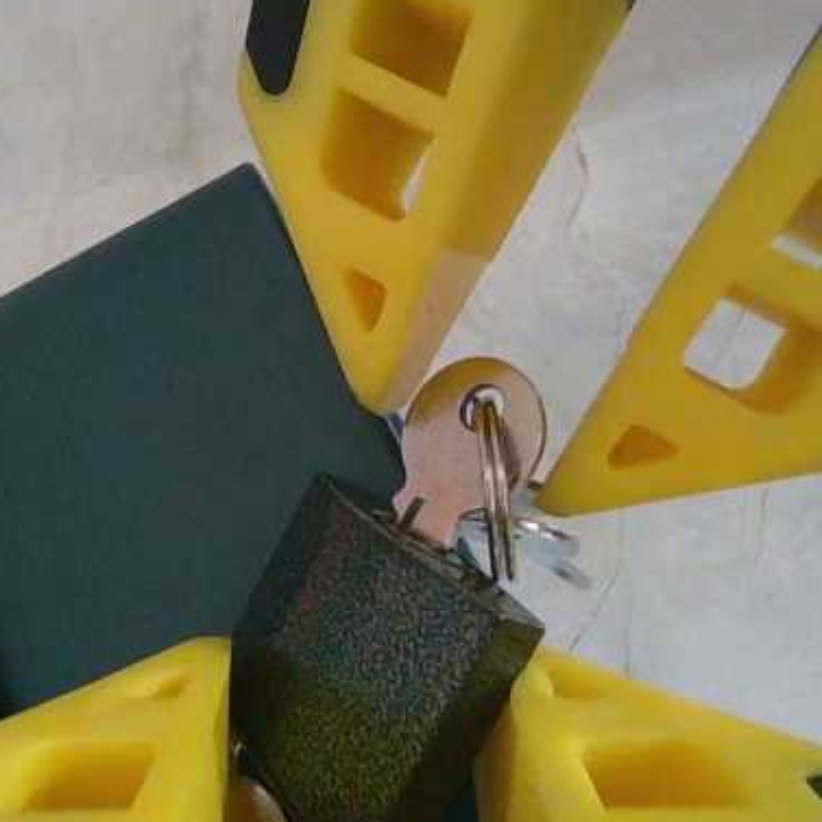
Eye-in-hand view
Q1. Which is closer to the hand's fingertips, the padlock at (373, 681) or the dark box at (88, 498)?
A1. padlock

Q2. In gripper terms, how much left/right and up/down until the tool tip points at the silvery key at (469, 439), in centimeters?
A2. 1.1 to the right, 2.7 up

Q3. The silvery key at (469, 439) — depth, in centimeters?
A3. 8.9

